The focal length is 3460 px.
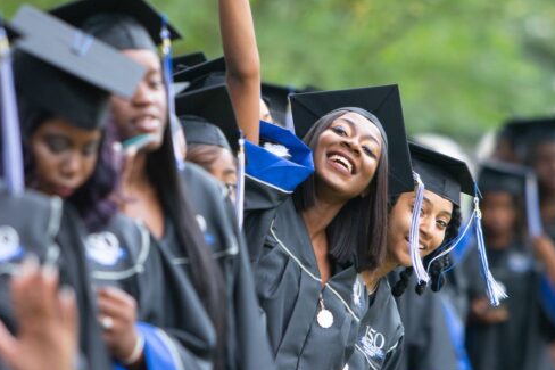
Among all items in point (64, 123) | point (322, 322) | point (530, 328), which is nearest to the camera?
point (64, 123)

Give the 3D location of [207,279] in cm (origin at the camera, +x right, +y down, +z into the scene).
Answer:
(-18, 25, 906)

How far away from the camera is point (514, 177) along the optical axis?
19020 millimetres

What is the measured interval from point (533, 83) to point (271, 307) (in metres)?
19.7

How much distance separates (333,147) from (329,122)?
0.20 metres

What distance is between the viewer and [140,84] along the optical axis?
351 inches

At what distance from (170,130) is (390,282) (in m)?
3.50

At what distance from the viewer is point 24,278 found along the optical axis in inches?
266

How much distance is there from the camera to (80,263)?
7902 mm

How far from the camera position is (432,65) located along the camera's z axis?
28.5 meters

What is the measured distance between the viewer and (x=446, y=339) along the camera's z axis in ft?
54.5

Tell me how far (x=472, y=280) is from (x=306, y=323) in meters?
8.11

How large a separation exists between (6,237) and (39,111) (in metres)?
0.77

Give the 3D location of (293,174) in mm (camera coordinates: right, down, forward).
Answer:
(54, -33, 11243)

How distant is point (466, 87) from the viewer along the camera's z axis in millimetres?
29480

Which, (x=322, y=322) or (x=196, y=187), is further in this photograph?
(x=322, y=322)

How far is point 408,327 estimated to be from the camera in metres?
16.4

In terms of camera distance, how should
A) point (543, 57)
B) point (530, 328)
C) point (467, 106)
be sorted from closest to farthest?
point (530, 328) → point (467, 106) → point (543, 57)

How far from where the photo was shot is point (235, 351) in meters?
9.29

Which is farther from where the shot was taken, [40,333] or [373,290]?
[373,290]

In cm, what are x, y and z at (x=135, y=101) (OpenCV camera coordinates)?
(-37, -21, 895)

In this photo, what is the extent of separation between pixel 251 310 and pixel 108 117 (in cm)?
116
